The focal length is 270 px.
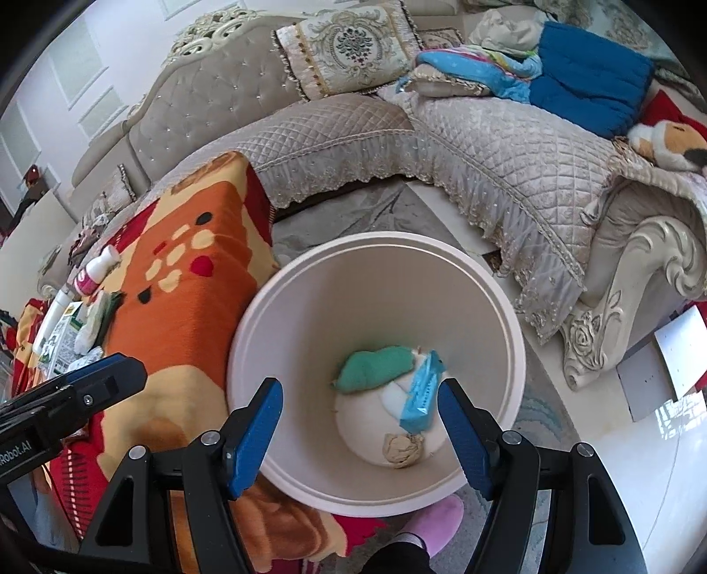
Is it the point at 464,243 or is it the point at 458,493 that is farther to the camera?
the point at 464,243

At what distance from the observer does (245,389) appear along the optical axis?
0.237m

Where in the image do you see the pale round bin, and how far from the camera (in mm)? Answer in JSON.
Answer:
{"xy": [248, 336], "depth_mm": 257}

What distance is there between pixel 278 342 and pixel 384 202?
34.83 inches

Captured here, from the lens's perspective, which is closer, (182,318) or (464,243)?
(182,318)

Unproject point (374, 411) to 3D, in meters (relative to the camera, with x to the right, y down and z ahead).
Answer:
(0.031, 0.158, 0.421)

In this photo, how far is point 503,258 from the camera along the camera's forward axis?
1.948 feet

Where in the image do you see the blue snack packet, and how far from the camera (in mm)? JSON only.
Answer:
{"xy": [422, 393], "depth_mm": 390}

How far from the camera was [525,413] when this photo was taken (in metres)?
0.482

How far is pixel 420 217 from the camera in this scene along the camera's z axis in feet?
3.042

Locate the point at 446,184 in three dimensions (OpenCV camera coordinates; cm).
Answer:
(30.9, -43.8, 81.6)

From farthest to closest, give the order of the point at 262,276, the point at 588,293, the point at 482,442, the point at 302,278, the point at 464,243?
the point at 464,243
the point at 588,293
the point at 262,276
the point at 302,278
the point at 482,442

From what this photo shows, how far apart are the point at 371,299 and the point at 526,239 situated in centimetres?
37.9

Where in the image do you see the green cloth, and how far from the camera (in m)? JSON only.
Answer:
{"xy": [376, 369], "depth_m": 0.425}

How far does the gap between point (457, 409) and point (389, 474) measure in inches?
11.35

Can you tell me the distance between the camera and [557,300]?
42.0 centimetres

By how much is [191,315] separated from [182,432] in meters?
0.101

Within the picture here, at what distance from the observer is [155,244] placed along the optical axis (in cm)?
30.9

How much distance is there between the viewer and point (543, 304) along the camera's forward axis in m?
0.462

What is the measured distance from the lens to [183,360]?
177 mm
